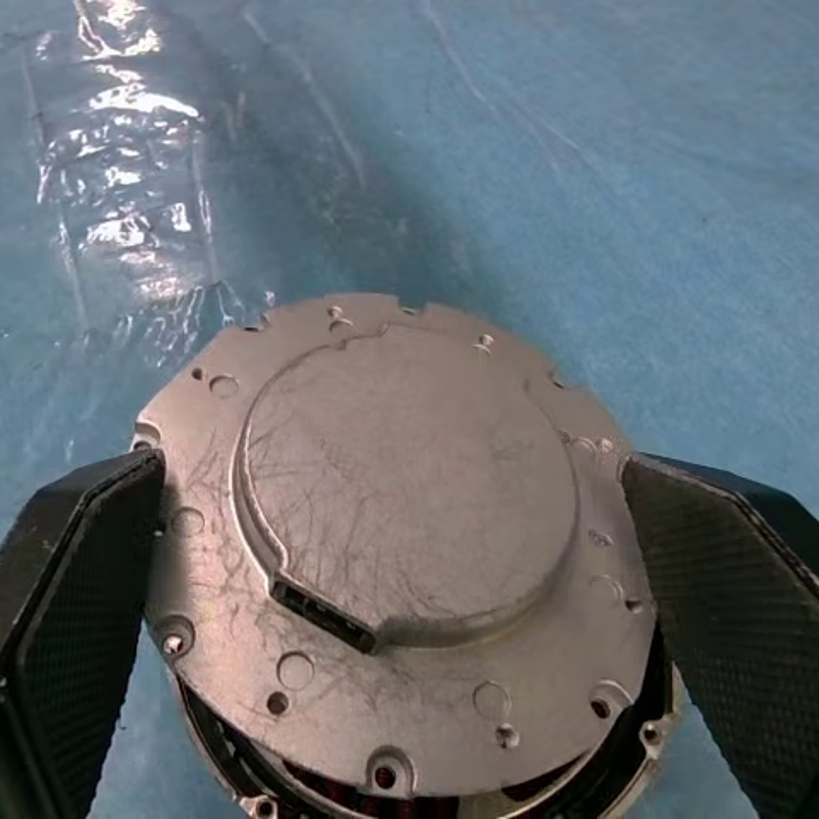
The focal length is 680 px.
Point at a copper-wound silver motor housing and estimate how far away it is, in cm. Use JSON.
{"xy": [398, 601], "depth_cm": 8.0}
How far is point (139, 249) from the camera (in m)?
0.219
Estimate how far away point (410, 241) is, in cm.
21.1
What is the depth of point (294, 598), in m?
0.083
